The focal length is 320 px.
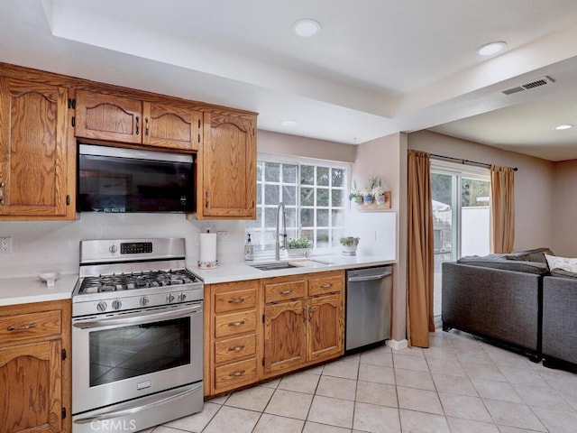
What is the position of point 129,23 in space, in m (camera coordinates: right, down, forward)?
(-0.88, -1.06, 1.76)

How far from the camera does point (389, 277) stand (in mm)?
3256

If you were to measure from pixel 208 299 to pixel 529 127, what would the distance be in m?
4.09

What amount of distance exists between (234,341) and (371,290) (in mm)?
1430

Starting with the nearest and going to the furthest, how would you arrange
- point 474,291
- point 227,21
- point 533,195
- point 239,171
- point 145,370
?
point 227,21
point 145,370
point 239,171
point 474,291
point 533,195

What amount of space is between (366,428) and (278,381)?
2.71 feet

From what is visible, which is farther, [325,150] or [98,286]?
[325,150]

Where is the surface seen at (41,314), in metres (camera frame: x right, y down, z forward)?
(-1.39, 0.55, 1.79)

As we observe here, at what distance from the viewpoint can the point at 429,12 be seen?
1.68 metres

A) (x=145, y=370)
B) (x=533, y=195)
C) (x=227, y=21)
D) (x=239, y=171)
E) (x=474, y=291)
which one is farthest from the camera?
(x=533, y=195)

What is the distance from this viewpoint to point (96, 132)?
215 cm

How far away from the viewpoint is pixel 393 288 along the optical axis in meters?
3.29

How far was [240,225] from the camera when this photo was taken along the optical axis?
10.2 ft

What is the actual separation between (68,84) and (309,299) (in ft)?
7.77

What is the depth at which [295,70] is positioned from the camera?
2316 mm

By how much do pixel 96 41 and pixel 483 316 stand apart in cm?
407

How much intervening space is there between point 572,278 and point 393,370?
1.79 metres

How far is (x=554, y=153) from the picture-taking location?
513 cm

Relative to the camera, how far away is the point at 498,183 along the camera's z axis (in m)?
4.60

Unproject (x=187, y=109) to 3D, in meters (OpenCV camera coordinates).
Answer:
(-0.78, -0.83, 2.47)

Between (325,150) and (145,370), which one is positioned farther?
(325,150)

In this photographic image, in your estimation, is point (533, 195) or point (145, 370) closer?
point (145, 370)

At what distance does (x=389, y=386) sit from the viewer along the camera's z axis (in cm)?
255
